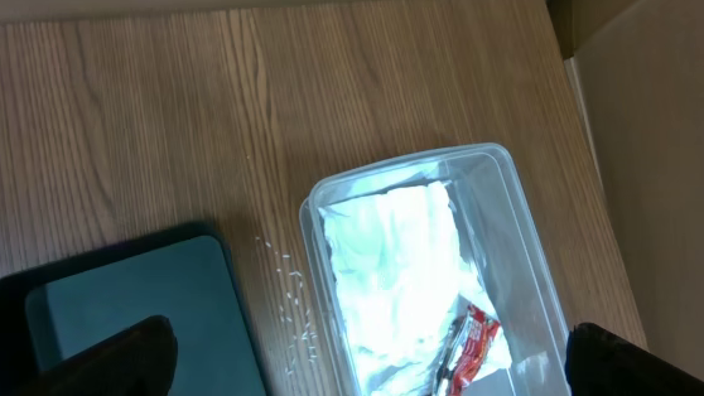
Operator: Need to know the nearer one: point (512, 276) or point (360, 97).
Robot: point (512, 276)
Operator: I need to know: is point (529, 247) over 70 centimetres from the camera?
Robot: no
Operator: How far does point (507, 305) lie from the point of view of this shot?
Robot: approximately 41.2 centimetres
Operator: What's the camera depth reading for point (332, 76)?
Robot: approximately 45.3 centimetres
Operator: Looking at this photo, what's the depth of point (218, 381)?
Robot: approximately 37.7 centimetres
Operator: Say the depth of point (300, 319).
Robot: approximately 40.2 centimetres
